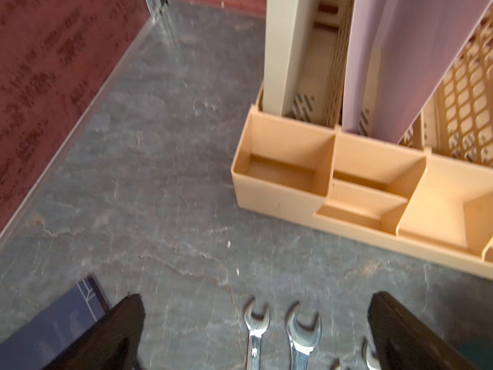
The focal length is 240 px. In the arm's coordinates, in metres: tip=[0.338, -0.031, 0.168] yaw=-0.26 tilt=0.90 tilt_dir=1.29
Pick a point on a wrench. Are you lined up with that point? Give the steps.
Wrench: pixel (304, 339)
Going straight down, the gripper lands at: (252, 293)
Offset right in the picture ≈ 0.051 m
Offset up in the picture ≈ -0.038 m
Picture right, in the arm's axes = (cos(yaw), sin(yaw)) = (cos(-0.26), sin(-0.26)) = (0.966, -0.257)
Picture up, in the arm's axes = (-sin(yaw), cos(yaw)) = (0.257, 0.966)
Move = offset right · picture right + offset up · picture up = 0.051 · (0.966, -0.257) + (-0.038) · (0.257, 0.966) = (0.039, -0.050) m
New position = tip + move = (0.338, -0.031) + (0.039, -0.050) = (0.377, -0.081) m
Distance to move = √(0.039² + (-0.050)²) = 0.063 m
Lined up (within 0.02 m)? 0.063 ≥ 0.02, so no
